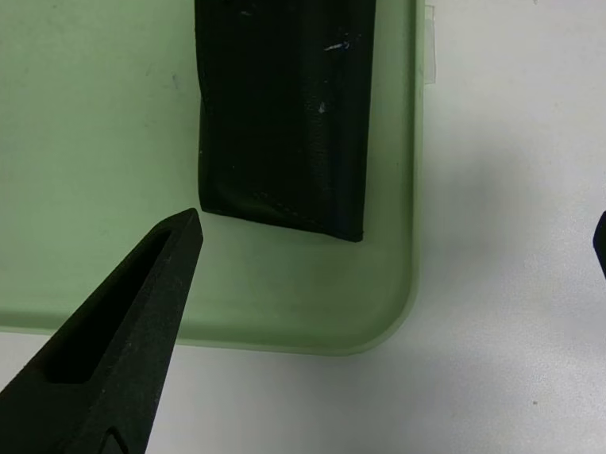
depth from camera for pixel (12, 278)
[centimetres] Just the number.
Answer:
26.7
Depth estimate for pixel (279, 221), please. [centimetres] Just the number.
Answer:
20.1
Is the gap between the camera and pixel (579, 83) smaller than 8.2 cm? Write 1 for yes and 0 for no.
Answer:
0
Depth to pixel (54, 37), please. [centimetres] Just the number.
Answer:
25.3
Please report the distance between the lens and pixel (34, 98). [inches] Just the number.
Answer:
10.1
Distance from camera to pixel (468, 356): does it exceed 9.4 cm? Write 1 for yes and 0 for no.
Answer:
1
